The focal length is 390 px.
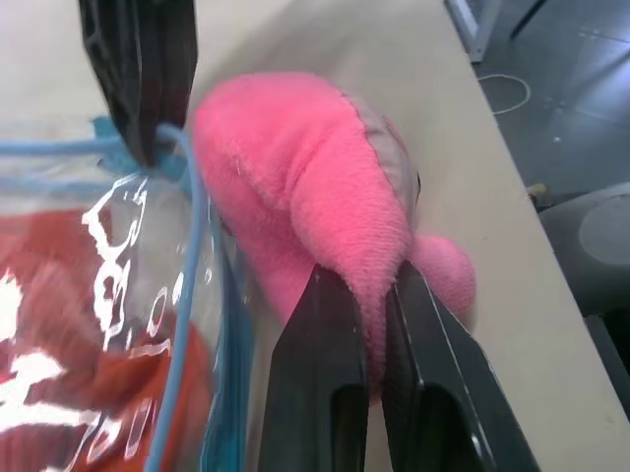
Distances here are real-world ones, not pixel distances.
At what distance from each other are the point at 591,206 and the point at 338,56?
244 millimetres

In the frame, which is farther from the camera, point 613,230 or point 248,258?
point 613,230

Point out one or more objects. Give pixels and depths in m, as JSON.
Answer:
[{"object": "pink plush toy", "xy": [306, 188], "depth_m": 0.086}]

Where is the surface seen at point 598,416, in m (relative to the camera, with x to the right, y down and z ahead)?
(0.095, 0.058, 0.125)

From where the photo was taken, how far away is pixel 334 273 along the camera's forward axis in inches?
2.86

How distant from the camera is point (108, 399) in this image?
0.117 m

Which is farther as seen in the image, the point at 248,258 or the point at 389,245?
the point at 248,258

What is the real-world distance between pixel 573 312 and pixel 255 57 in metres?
0.221

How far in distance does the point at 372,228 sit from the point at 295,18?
0.248 meters

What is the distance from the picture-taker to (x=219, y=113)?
0.111 metres

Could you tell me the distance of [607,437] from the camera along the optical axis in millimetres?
122

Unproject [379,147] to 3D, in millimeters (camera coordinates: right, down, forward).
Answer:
(15, -21, 87)

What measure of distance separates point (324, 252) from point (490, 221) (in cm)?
11.9

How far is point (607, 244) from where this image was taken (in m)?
0.293

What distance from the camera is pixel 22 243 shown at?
147 millimetres

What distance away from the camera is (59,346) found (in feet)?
0.412

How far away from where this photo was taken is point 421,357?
0.061 m

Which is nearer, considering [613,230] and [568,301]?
[568,301]
